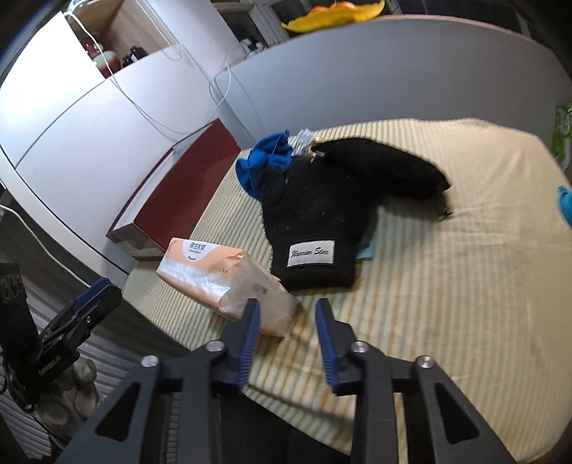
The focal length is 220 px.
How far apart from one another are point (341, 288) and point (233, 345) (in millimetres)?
129

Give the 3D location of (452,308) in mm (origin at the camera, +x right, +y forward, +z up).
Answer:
(131, 137, -48)

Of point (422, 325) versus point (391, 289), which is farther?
point (391, 289)

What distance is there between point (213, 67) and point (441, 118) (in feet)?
2.49

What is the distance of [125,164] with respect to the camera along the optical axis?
39.6 cm

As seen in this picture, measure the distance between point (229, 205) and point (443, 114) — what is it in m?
0.62

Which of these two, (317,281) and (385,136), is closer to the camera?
(317,281)

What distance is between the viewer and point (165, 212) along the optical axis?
31.8cm

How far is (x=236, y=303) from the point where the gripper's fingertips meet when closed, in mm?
34

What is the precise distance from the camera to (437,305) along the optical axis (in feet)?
0.47

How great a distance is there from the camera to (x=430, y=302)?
0.486ft

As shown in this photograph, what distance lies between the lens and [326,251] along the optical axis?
187mm

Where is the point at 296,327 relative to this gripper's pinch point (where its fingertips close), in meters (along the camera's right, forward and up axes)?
(0.006, 0.058, -0.034)

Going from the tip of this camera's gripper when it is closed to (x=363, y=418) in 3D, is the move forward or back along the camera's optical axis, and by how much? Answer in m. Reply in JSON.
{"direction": "back", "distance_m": 0.085}

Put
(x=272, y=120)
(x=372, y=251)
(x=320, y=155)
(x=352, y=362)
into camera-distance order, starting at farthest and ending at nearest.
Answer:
(x=272, y=120) > (x=320, y=155) > (x=372, y=251) > (x=352, y=362)

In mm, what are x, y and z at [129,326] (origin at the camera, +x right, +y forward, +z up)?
(-487, 518, -238)

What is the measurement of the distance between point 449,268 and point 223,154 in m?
0.46

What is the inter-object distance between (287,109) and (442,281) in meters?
0.67

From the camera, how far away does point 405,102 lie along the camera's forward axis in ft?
1.47

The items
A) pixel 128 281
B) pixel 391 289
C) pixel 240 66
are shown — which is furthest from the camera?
pixel 240 66

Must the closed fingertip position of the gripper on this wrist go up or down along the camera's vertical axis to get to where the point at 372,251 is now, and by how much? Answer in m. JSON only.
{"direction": "up", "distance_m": 0.034}

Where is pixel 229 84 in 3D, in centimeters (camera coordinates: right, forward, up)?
(-19.7, 56.9, 54.9)

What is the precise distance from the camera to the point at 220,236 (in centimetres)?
31.6

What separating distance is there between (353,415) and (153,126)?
687 mm

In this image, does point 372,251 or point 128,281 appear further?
point 128,281

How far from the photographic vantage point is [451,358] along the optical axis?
117mm

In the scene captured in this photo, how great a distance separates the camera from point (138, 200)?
42.5 centimetres
